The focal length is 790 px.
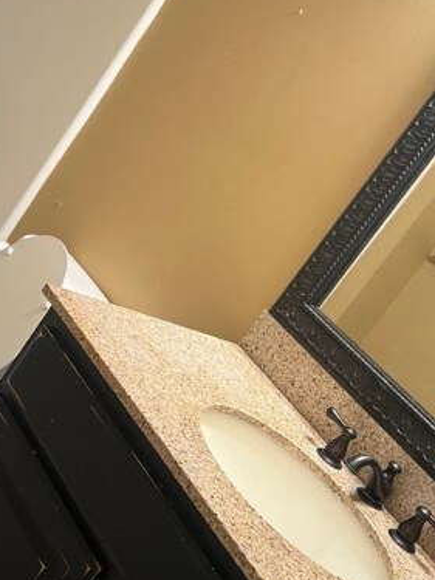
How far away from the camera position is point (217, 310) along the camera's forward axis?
1.78 metres

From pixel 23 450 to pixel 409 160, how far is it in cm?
87

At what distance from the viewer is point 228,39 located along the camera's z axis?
73.5 inches

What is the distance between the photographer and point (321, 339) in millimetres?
1555

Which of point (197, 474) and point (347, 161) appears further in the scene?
point (347, 161)

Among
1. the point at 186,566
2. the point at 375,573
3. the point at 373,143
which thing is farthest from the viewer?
the point at 373,143

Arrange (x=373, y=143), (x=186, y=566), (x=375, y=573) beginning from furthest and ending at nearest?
1. (x=373, y=143)
2. (x=375, y=573)
3. (x=186, y=566)

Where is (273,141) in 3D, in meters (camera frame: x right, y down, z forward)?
(0.12, -0.33, 1.73)

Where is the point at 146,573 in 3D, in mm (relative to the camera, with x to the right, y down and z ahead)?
(-94, 375, 1050)

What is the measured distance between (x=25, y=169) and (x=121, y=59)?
1.33 feet

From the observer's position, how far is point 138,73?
2.06m

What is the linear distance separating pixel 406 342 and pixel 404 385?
81mm

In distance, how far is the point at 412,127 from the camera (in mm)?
1489

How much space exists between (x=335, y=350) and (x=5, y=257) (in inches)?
34.6

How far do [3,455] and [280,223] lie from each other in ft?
2.44

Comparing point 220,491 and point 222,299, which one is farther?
point 222,299

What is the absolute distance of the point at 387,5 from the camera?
1.57 metres

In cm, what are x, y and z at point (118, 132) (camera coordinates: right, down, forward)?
(-26, -42, 207)

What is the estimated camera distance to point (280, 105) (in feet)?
5.67

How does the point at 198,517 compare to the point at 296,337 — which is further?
the point at 296,337

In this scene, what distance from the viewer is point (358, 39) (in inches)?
63.4

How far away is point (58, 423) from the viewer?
4.18 ft

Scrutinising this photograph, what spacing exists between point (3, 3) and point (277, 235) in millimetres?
1278
